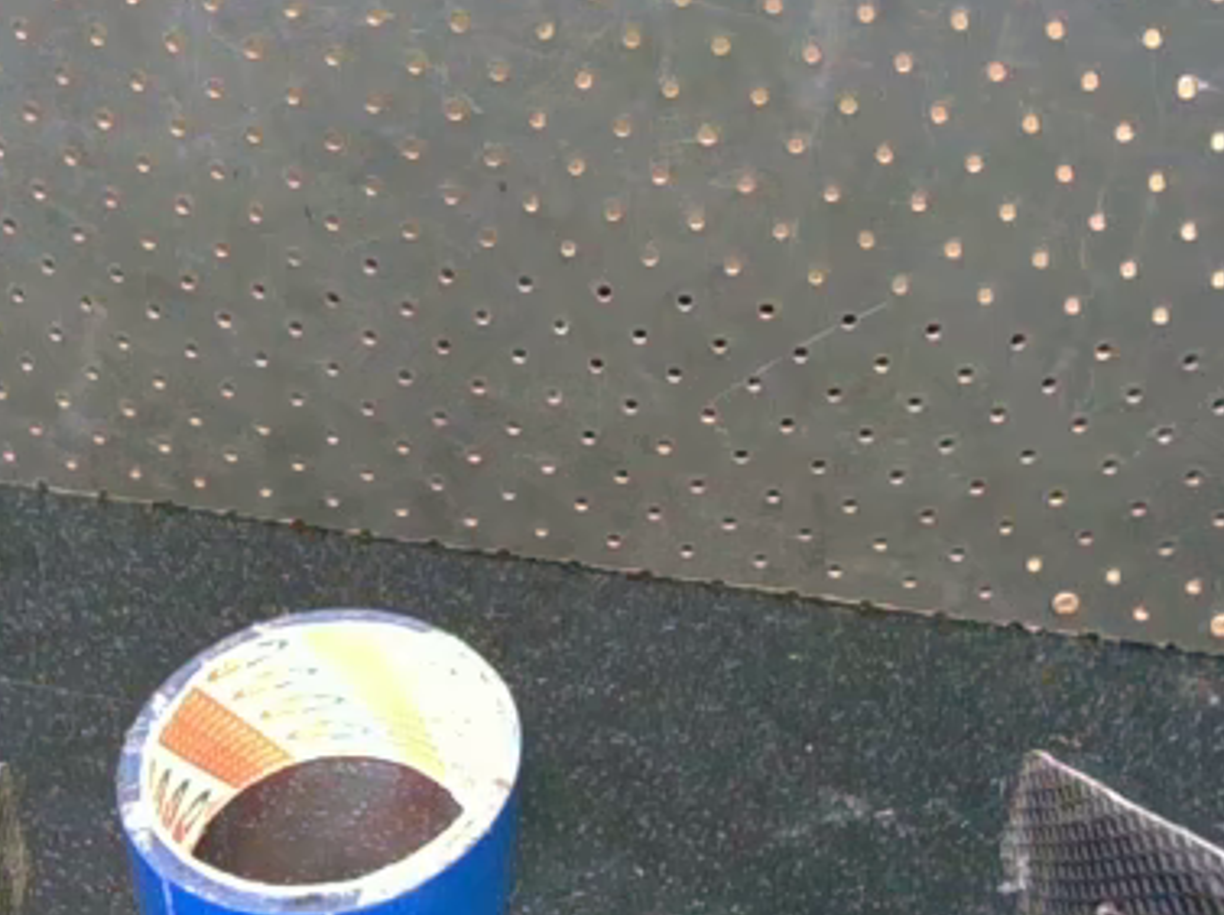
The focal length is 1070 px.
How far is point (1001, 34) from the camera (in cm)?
28.7
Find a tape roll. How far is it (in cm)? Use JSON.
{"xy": [323, 744], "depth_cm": 29.0}
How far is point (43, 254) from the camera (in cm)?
37.1
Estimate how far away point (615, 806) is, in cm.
29.1
